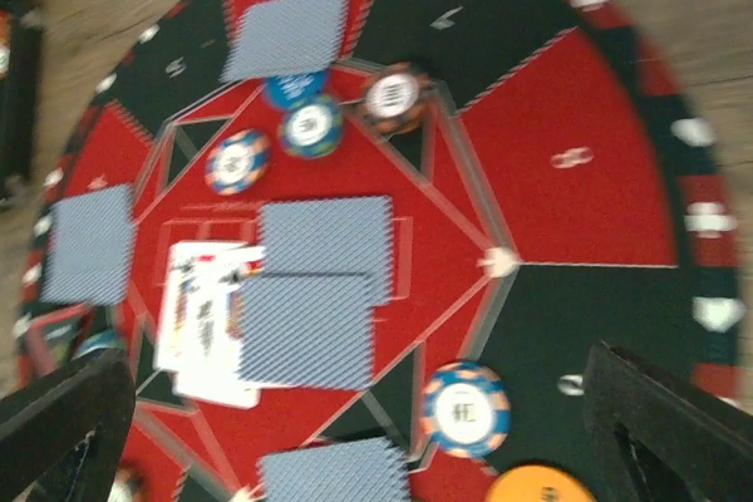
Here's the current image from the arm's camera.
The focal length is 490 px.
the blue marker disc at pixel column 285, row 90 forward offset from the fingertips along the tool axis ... 0.261 metres
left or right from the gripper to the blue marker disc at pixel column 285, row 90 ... left
